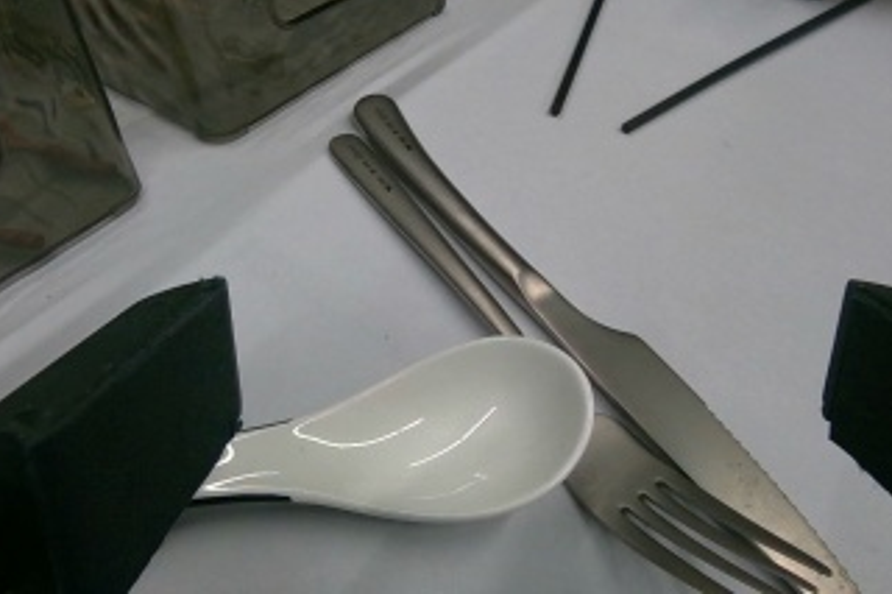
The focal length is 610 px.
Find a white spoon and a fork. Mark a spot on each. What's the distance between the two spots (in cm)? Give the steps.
White spoon: pixel (458, 439), depth ≈ 14.1 cm
Fork: pixel (639, 495), depth ≈ 14.2 cm
Difference across the image ≈ 4.5 cm
Depth difference = 14.2 - 14.1 = 0.1 cm
Distance = √(difference across the image² + depth difference²) = √(4.5² + 0.1²) = 4.5 cm
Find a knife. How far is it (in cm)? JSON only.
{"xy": [631, 375], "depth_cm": 16.5}
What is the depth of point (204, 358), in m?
0.077
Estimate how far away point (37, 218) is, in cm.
16.9
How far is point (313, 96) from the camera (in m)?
0.244
